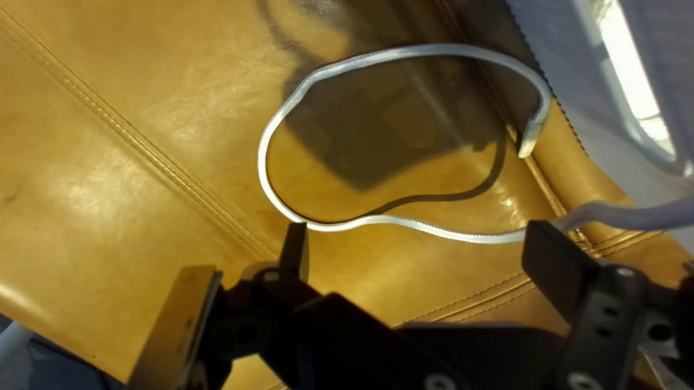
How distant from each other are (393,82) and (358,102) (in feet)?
0.084

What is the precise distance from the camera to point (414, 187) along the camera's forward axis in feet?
0.927

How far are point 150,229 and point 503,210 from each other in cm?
27.0

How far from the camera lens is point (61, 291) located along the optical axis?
1.128 feet

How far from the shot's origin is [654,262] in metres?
0.261

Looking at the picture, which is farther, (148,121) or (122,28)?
(148,121)

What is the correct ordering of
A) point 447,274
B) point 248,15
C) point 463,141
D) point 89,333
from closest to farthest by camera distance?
point 248,15 → point 463,141 → point 447,274 → point 89,333

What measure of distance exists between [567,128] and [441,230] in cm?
10.8

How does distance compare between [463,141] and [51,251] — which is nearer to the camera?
[463,141]

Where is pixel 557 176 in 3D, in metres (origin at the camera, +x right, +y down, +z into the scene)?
(0.144, -0.013, 0.270)

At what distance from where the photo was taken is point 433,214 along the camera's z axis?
29.2cm

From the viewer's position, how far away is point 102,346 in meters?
0.373

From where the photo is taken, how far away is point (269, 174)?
0.286m

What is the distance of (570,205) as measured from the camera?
0.278m

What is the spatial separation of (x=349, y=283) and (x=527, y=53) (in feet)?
0.691

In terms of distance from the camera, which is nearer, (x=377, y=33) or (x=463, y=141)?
(x=377, y=33)

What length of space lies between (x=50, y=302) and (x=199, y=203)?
0.178 meters

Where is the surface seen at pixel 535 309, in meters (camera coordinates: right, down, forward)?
(0.131, 0.079, 0.275)

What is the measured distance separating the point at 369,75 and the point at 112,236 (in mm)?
239

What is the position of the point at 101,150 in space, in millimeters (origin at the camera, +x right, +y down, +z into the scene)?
(-174, -32, 284)

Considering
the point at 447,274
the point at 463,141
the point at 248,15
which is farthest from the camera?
the point at 447,274

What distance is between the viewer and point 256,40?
24.0 cm

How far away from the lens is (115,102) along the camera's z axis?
0.265m
